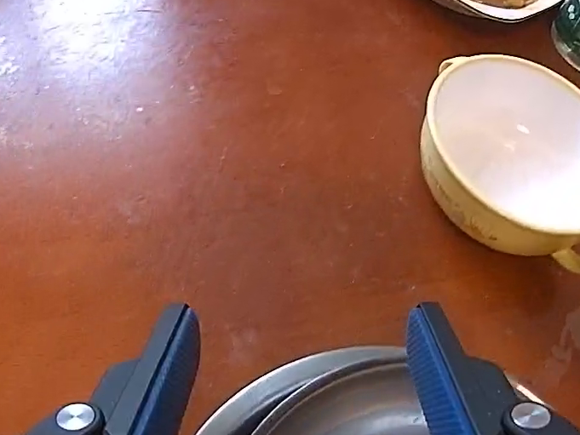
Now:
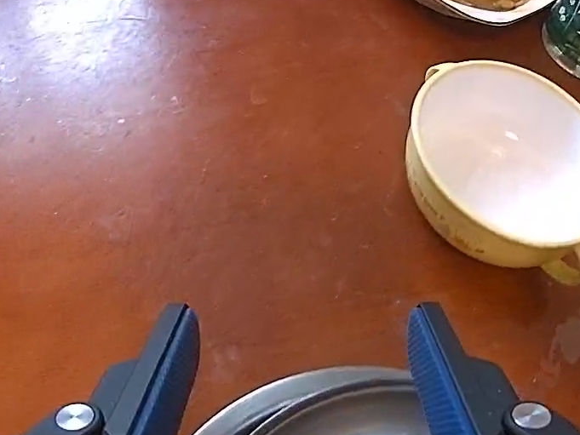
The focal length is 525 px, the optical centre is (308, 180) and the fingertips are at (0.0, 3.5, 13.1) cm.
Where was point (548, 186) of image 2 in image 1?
[558, 178]
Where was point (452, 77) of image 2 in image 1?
[465, 70]
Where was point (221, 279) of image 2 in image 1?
[238, 265]
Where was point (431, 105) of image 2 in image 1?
[445, 97]
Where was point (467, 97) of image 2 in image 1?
[479, 90]
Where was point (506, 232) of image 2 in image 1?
[519, 219]
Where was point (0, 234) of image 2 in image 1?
[16, 220]
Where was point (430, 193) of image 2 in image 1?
[445, 180]
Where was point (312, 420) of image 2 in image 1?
[332, 398]
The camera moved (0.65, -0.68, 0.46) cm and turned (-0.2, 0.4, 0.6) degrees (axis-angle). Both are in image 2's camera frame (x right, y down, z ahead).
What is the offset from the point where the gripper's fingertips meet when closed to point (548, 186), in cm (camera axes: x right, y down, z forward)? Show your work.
Same point in image 1: (558, 178)
Lens distortion: too large to triangulate
Depth by eye: about 26.8 cm
Right of the camera: about 13.2 cm
Down from the camera: about 0.3 cm
Offset = (right, down, depth) - fingertips = (13.2, 0.3, 26.8) - (0.0, 3.5, 13.1) = (13.2, -3.2, 13.7) cm
Between the fingers? no
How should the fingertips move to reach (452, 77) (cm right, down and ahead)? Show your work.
Same point in image 1: (465, 70)
Lens distortion: too large to triangulate
Depth by eye: about 26.1 cm
Right of the camera: about 7.5 cm
Down from the camera: about -5.3 cm
Offset = (right, down, depth) - fingertips = (7.5, -5.3, 26.1) - (0.0, 3.5, 13.1) = (7.5, -8.8, 13.0) cm
Between the fingers? no
